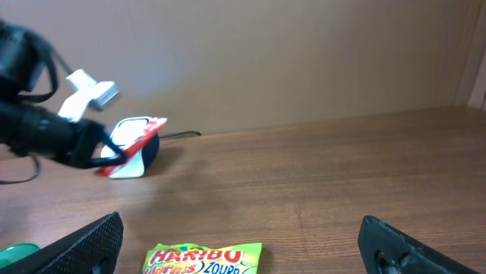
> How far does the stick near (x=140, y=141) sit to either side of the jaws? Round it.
Close to 20 centimetres to the left.
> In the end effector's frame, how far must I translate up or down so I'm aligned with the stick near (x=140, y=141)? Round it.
It's 14 centimetres down.
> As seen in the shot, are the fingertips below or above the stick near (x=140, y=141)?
The fingertips appear below the stick near (x=140, y=141) in the shot.
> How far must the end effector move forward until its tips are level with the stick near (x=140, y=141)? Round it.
About 36 centimetres.
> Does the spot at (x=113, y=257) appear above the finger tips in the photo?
No.
